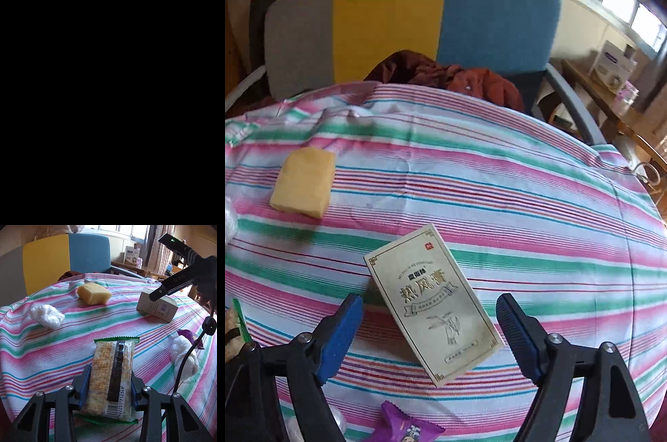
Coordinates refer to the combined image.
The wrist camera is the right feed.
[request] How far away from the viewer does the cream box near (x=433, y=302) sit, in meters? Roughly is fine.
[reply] 0.12
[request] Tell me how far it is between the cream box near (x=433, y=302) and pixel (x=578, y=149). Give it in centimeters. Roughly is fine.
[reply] 34
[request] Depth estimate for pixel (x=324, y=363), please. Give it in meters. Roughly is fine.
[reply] 0.06
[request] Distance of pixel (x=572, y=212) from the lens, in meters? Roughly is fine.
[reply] 0.23
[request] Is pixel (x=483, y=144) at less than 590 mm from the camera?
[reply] yep
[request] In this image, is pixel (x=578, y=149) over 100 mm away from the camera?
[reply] yep
